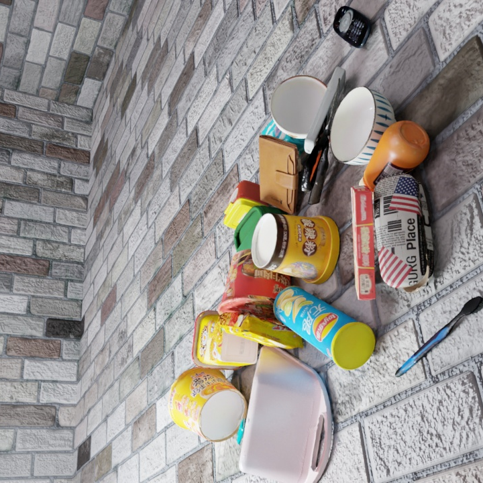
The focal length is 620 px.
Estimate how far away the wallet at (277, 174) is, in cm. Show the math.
Edge pixels: (280, 139), (280, 208)
True size ≈ 13.1 cm
Apparent size = 208 - 139 = 69 px
Distance = focal length × true size / apparent size = 620 × 13.1 / 69 = 117.7 cm
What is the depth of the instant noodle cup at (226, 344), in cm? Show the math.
Edge pixels: (192, 344), (259, 344)
True size ≈ 13.1 cm
Apparent size = 259 - 192 = 67 px
Distance = focal length × true size / apparent size = 620 × 13.1 / 67 = 121.2 cm
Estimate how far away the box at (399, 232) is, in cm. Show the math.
Edge pixels: (400, 174), (407, 291)
True size ≈ 15.6 cm
Apparent size = √((407 - 400)² + (291 - 174)²) = 117 px
Distance = focal length × true size / apparent size = 620 × 15.6 / 117 = 82.7 cm
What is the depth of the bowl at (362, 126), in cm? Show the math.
Edge pixels: (380, 93), (336, 159)
True size ≈ 12.0 cm
Apparent size = √((380 - 336)² + (159 - 93)²) = 79 px
Distance = focal length × true size / apparent size = 620 × 12.0 / 79 = 94.2 cm
